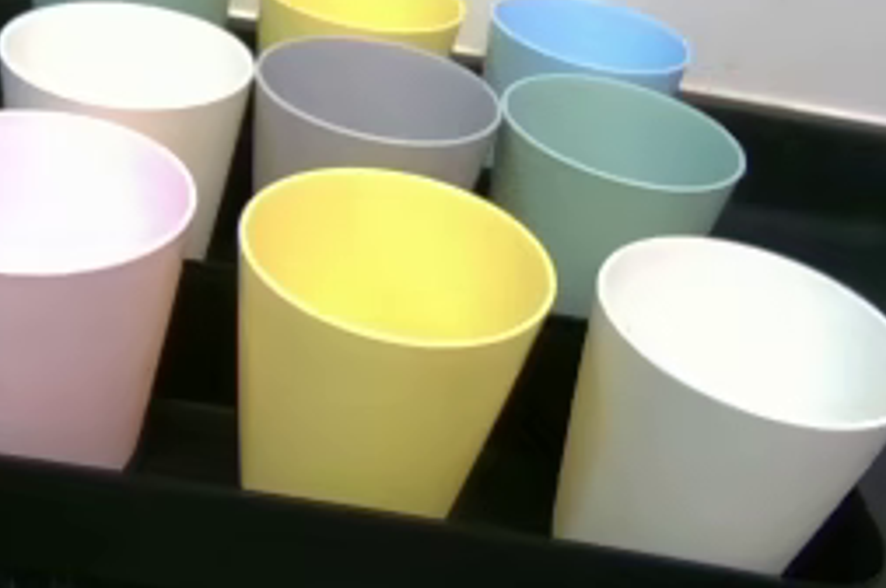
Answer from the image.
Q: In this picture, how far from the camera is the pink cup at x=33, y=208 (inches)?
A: 12.4in
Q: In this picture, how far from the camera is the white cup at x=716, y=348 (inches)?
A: 12.2in
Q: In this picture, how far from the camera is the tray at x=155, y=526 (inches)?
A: 10.8in
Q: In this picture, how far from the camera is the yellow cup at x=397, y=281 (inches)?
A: 12.7in
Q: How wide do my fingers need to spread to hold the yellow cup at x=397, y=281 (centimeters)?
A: 6.7cm
